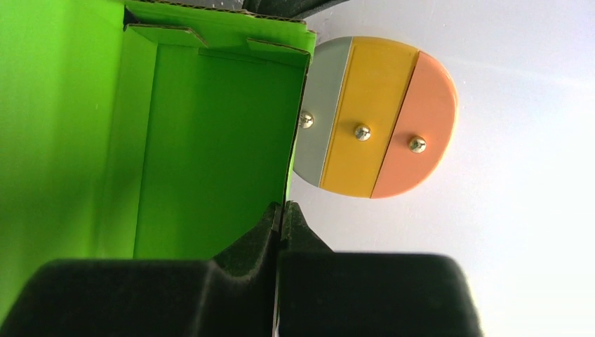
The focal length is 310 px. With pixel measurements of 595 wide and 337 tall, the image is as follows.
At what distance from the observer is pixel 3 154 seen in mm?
90

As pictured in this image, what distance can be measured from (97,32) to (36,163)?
5.4 centimetres

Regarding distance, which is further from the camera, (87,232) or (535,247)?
(535,247)

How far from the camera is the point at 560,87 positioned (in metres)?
0.536

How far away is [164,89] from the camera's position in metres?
0.153

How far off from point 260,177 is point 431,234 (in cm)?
54.3

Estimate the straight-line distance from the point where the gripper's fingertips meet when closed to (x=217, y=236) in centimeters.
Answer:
3.8

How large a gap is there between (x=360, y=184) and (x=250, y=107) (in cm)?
32.8

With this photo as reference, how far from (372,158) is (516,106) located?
1.097 ft

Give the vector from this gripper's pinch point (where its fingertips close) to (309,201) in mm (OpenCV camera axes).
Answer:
(32, 44, 473)

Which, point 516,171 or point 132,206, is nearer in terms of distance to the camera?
point 132,206

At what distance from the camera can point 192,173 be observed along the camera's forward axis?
15.6cm

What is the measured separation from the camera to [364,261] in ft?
0.109

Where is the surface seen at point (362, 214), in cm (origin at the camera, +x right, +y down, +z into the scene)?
(12.9, 8.6, 61.2)

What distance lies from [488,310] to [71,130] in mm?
743

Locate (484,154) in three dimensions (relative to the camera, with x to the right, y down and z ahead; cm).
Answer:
(35.0, -3.3, 56.7)

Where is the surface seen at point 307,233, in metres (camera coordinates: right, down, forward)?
(0.003, 0.020, 0.098)

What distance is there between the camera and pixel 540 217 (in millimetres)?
571

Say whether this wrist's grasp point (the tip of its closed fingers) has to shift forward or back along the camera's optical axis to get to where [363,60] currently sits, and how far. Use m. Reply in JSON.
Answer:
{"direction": "forward", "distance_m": 0.216}

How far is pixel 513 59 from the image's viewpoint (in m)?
0.539

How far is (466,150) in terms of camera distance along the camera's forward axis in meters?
0.570

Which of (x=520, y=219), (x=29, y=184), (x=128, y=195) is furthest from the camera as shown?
(x=520, y=219)

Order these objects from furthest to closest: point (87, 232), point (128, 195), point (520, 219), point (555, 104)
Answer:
point (520, 219) > point (555, 104) > point (128, 195) > point (87, 232)

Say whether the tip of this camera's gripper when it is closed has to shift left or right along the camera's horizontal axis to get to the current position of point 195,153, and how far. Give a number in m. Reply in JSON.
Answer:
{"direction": "left", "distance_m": 0.045}

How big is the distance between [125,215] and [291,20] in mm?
122

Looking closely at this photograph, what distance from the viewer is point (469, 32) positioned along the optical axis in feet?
1.778

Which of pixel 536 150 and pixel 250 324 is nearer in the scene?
pixel 250 324
